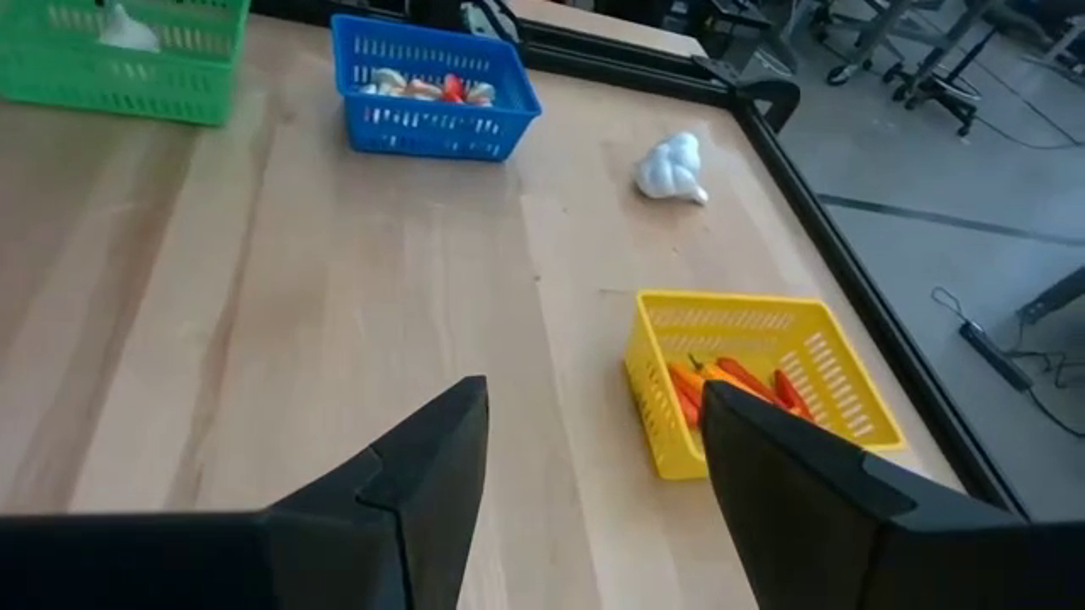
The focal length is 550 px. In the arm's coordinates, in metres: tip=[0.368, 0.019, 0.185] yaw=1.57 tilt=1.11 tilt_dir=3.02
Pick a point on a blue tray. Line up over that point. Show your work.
Blue tray: at (433, 85)
Spot straight below the gripper: below the image
Gap right in the image ≈ -0.073 m
Gap up in the image ≈ 0.401 m
Image right, in the arm's axes = (cos(yaw), sin(yaw)) = (cos(1.57), sin(1.57)) = (0.001, 1.000)
Image up, in the arm's axes = (-sin(yaw), cos(yaw)) = (-1.000, 0.001)
Move = gap right · image right + gap up · image up = -0.073 · (0.001, 1.000) + 0.401 · (-1.000, 0.001) = (-0.401, -0.073) m
Target = tip + move = (0.368, 0.019) + (-0.401, -0.073) = (-0.033, -0.054) m
Length of the move = √((-0.401)² + (-0.073)²) = 0.408 m
Lined up before moving (within 0.02 m)? 0.408 ≥ 0.02, so no
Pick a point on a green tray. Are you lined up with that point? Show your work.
Green tray: at (119, 60)
Spot straight below the gripper: below the image
Gap right in the image ≈ -0.256 m
Gap up in the image ≈ 0.285 m
Image right, in the arm's axes = (cos(yaw), sin(yaw)) = (cos(1.57), sin(1.57)) = (0.001, 1.000)
Image up, in the arm's axes = (-sin(yaw), cos(yaw)) = (-1.000, 0.001)
Move = gap right · image right + gap up · image up = -0.256 · (0.001, 1.000) + 0.285 · (-1.000, 0.001) = (-0.285, -0.256) m
Target = tip + move = (0.368, 0.019) + (-0.285, -0.256) = (0.083, -0.237) m
Length of the move = √((-0.285)² + (-0.256)²) = 0.383 m
Lined up (within 0.02 m)? 0.383 ≥ 0.02, so no
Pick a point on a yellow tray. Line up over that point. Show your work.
Yellow tray: at (763, 382)
Spot straight below the gripper: below the image
Gap right in the image ≈ 0.200 m
Gap up in the image ≈ 0.167 m
Image right, in the arm's axes = (cos(yaw), sin(yaw)) = (cos(1.57), sin(1.57)) = (0.001, 1.000)
Image up, in the arm's axes = (-sin(yaw), cos(yaw)) = (-1.000, 0.001)
Move = gap right · image right + gap up · image up = 0.200 · (0.001, 1.000) + 0.167 · (-1.000, 0.001) = (-0.167, 0.200) m
Target = tip + move = (0.368, 0.019) + (-0.167, 0.200) = (0.201, 0.219) m
Length of the move = √((-0.167)² + 0.200²) = 0.261 m
Lined up before moving (within 0.02 m)? 0.261 ≥ 0.02, so no
